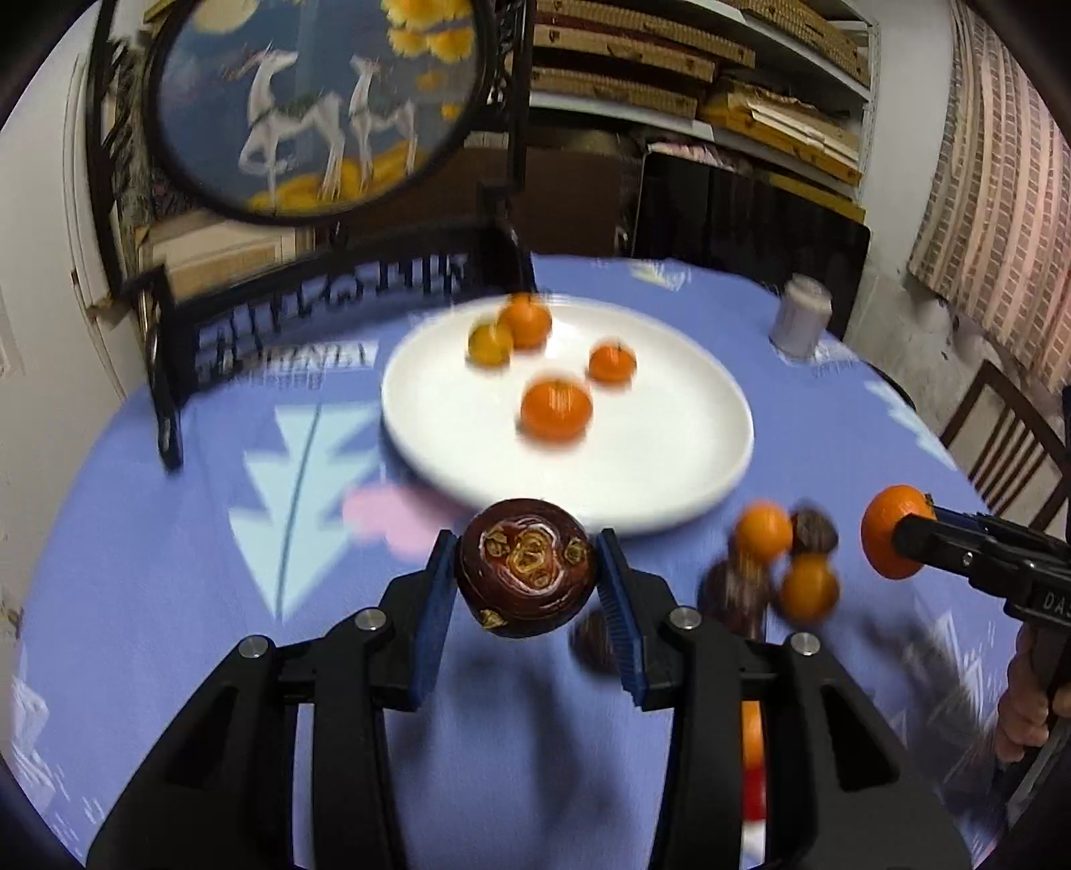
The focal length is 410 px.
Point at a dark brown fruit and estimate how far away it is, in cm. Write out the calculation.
Position in the image: (526, 560)
Edge pixels: (466, 601), (583, 532)
Size in pixels = √((583 − 466)² + (601 − 532)²) = 136 px
True size ≈ 3.7 cm
Distance from the camera = focal length × true size ÷ size in pixels = 410 × 3.7 ÷ 136 = 11.2 cm
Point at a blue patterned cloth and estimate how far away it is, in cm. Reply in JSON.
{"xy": [288, 520], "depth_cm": 20.5}
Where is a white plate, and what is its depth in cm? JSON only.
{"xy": [663, 448], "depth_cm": 27.2}
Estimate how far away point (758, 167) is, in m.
1.020
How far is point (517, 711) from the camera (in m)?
0.148
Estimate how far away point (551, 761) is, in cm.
13.1
